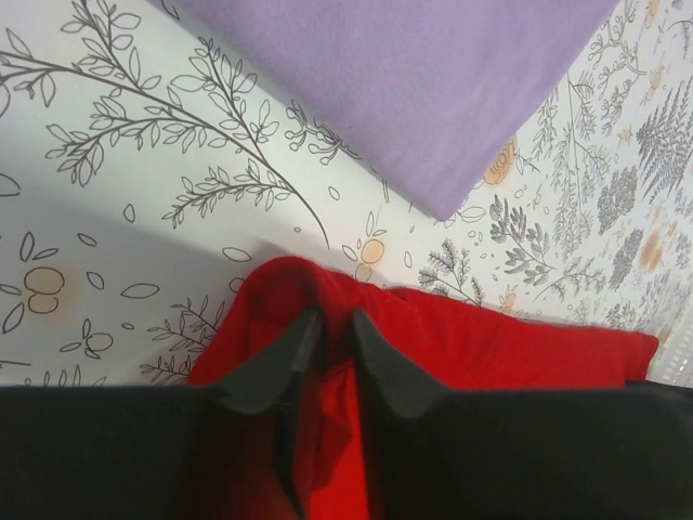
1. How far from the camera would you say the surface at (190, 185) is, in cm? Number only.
12.5
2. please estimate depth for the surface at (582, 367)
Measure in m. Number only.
0.377
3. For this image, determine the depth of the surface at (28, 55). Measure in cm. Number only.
9.4
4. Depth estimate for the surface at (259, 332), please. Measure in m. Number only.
0.148
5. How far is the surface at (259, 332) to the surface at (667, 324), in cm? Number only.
68.4
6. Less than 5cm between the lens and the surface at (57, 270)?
No
